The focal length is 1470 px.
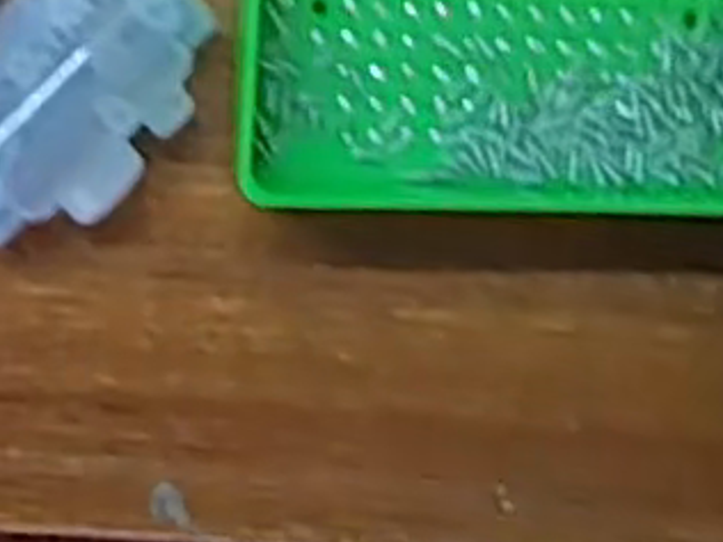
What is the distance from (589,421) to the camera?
0.36m

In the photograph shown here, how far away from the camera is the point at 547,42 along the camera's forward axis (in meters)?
0.34

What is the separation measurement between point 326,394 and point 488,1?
0.10 meters

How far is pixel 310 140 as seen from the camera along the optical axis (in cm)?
32.7

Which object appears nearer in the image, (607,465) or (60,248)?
(60,248)

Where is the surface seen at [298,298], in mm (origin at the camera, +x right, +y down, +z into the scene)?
(-15, 6, 348)

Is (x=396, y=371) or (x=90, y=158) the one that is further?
(x=396, y=371)

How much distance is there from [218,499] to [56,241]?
0.240 feet

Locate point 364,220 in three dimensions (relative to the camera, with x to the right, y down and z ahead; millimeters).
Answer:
(1, -12, 347)

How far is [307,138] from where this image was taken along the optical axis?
327 millimetres

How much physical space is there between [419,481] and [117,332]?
0.266 feet

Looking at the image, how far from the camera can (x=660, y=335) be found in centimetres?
36.4

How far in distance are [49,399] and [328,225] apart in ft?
0.25

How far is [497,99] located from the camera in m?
0.34

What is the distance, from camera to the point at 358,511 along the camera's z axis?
14.03 inches

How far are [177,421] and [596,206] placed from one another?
10.9cm

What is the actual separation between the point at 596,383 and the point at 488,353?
0.03m

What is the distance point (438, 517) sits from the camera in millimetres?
359

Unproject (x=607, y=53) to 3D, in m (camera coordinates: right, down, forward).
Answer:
(0.055, -0.049, 0.338)

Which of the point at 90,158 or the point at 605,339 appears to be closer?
the point at 90,158

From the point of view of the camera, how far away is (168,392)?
34.4 cm
